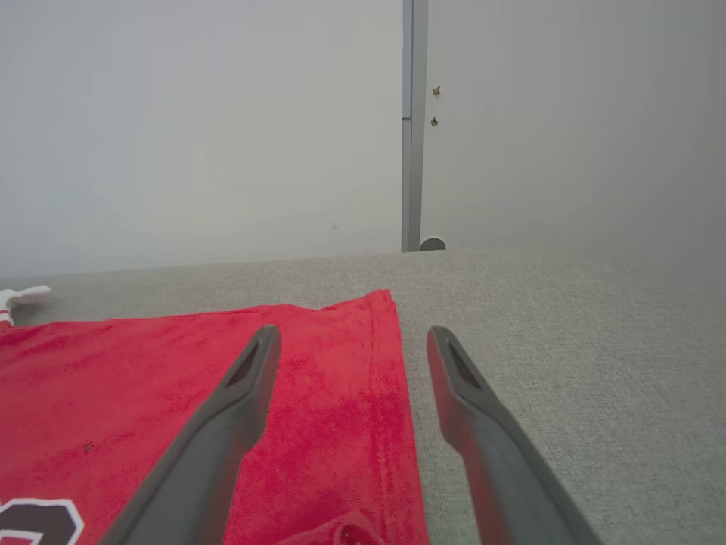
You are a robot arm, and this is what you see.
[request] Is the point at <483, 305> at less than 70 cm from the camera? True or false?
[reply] true
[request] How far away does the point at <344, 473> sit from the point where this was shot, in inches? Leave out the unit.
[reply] 6.7
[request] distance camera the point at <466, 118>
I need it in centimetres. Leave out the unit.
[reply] 53.5
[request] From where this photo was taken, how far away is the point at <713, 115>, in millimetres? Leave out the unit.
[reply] 536
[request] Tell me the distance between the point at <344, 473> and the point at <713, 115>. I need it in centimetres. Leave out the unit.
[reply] 71.4
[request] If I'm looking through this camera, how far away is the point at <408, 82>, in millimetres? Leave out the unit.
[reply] 453
